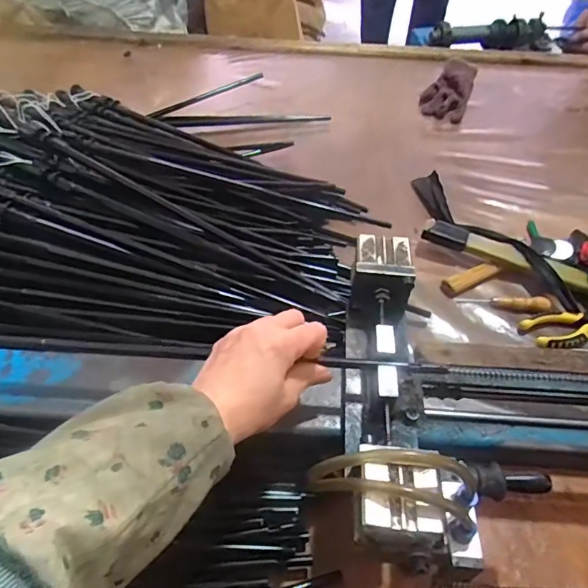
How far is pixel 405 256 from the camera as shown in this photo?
47.7cm

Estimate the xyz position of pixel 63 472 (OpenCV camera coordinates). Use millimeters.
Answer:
(-118, 92, 253)

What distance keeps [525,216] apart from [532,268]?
0.483ft

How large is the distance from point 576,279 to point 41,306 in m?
0.643

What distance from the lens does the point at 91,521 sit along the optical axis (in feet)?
0.790

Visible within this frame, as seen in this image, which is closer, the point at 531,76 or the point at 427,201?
the point at 427,201

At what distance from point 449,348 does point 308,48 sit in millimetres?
818

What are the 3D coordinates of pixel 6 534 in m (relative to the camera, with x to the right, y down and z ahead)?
(-0.128, 0.107, 0.219)

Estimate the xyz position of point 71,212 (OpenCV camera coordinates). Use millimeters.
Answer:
(-262, -96, 581)

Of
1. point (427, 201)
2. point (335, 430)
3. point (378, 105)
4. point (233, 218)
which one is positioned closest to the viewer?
point (335, 430)

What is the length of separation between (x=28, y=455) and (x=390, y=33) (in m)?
2.519

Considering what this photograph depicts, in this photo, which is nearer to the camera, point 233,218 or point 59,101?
point 233,218

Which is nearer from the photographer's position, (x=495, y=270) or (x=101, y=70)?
(x=495, y=270)

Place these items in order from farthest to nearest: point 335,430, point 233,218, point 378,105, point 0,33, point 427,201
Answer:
point 0,33 > point 378,105 > point 427,201 > point 233,218 > point 335,430

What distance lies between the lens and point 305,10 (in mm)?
2308

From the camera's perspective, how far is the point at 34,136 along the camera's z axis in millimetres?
640

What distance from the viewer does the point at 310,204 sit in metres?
0.717

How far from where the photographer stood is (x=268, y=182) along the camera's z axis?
71.3 centimetres

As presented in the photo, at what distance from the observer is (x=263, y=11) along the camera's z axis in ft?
6.133

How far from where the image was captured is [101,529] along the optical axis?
24.3 centimetres

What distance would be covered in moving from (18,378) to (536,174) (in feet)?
2.680

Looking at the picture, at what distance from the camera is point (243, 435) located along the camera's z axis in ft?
1.147

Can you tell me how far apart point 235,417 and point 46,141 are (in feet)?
1.639
